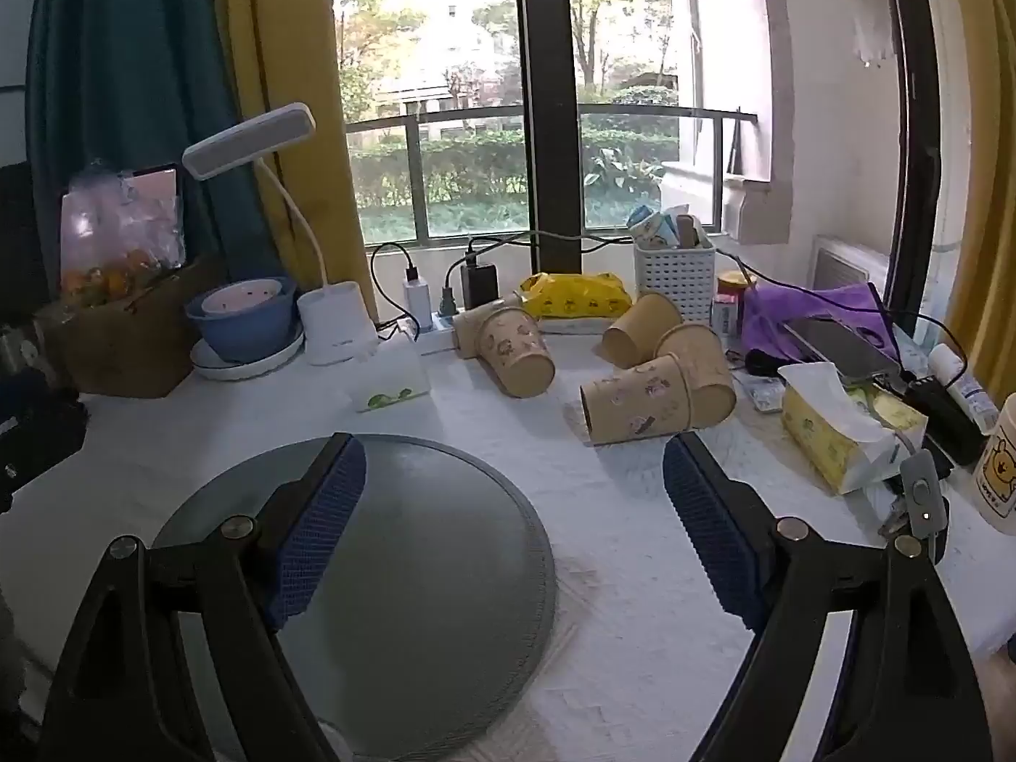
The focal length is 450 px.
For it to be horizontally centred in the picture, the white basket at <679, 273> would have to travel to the left.
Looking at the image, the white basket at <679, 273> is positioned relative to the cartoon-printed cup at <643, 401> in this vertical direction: up.
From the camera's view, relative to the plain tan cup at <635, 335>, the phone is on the right.
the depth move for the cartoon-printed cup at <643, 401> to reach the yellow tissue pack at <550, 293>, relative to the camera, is farther
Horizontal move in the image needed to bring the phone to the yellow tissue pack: left.
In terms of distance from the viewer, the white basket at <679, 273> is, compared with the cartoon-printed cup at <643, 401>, farther.
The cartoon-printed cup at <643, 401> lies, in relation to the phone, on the left side of it in the image.
